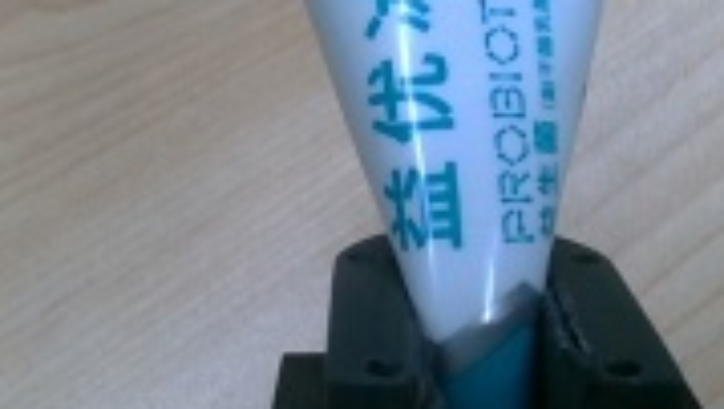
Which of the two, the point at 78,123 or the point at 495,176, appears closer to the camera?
the point at 495,176

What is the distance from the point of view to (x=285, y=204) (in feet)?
0.62

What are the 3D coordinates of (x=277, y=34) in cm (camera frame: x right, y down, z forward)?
(-1.9, -3.7, 19.8)

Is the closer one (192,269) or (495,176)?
(495,176)

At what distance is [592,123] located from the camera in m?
0.19

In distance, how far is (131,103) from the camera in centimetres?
19.6

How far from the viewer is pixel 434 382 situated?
8.9cm

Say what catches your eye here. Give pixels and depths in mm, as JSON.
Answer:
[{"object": "toothpaste tube", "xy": [450, 18], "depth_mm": 87}]

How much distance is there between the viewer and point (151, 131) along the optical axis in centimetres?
19.4

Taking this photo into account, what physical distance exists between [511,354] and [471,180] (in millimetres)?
18

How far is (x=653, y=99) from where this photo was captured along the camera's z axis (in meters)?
0.19

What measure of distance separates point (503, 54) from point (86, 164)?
0.13 meters

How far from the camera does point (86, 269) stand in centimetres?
18.7

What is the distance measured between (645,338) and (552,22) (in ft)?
0.11

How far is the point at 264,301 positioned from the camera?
7.21 inches

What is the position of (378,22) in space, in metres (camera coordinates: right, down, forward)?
(0.002, -0.018, 0.088)

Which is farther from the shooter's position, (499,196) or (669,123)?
(669,123)

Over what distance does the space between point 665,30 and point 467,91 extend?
0.12 meters
